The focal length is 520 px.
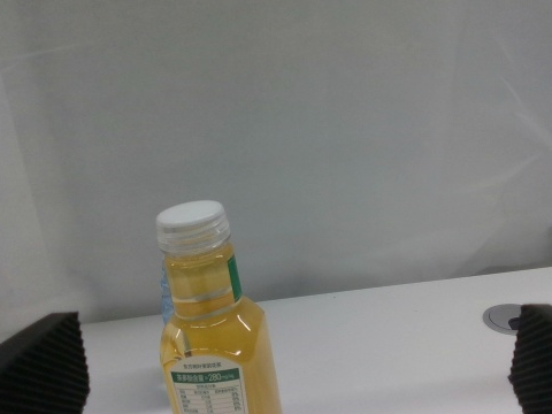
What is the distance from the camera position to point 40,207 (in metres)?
0.589

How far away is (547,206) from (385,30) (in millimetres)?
292

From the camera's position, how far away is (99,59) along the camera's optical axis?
542 millimetres

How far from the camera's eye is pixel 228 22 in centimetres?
53.8

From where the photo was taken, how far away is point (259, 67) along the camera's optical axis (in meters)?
0.553

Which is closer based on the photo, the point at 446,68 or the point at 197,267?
the point at 197,267

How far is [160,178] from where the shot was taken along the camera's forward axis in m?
0.586

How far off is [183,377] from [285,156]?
333 millimetres

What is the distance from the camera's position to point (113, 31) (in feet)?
1.755

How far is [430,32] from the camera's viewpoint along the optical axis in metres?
0.553

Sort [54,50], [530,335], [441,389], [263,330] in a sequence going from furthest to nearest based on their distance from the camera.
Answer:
[54,50] → [441,389] → [263,330] → [530,335]

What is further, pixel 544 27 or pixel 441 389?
pixel 544 27

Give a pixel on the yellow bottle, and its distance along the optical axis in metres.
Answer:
(212, 334), 0.288 metres

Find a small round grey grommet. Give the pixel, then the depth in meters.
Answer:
[507,319], 0.511 meters

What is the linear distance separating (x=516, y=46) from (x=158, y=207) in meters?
0.433

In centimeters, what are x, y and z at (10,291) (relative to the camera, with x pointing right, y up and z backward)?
(-31.5, -10.0, -62.0)

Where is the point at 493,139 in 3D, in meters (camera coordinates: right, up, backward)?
(0.249, 0.077, -0.596)

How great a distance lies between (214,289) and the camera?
0.282 meters

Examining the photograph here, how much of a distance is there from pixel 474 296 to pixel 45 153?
1.610 feet
